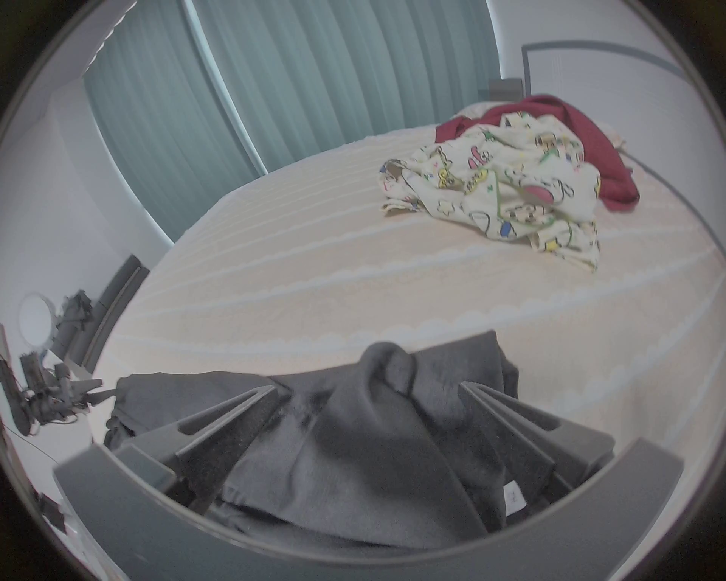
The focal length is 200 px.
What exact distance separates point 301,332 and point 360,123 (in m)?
1.428

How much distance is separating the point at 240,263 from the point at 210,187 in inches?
66.58

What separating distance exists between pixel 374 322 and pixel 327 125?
4.751ft

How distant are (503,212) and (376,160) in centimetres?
46.5

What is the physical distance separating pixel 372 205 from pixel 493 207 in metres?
0.192

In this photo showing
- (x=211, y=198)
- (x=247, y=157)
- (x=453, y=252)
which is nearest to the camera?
(x=453, y=252)

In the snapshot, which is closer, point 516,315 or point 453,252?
point 516,315

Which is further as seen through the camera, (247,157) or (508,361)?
(247,157)

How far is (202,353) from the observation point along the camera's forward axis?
204 mm

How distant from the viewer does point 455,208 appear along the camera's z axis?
7.78 inches

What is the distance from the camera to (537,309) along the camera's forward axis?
126 mm

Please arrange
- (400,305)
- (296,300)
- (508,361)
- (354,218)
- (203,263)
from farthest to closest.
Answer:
1. (203,263)
2. (354,218)
3. (296,300)
4. (400,305)
5. (508,361)

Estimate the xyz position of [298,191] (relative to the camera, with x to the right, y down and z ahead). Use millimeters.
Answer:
(-184, -284, 508)

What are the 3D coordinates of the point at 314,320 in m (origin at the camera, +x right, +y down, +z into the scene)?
(-0.047, 0.029, 0.187)

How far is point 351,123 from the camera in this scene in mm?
1046

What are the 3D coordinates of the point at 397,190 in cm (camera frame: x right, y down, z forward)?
(5.1, -14.5, 26.2)

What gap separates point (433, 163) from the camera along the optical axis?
24.9 cm

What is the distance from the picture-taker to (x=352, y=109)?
0.975m

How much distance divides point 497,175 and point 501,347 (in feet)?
0.542

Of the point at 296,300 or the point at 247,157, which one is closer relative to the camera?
the point at 296,300

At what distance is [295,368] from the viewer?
0.520 feet

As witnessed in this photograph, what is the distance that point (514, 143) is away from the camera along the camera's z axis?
0.581 ft

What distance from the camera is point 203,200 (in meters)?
1.385
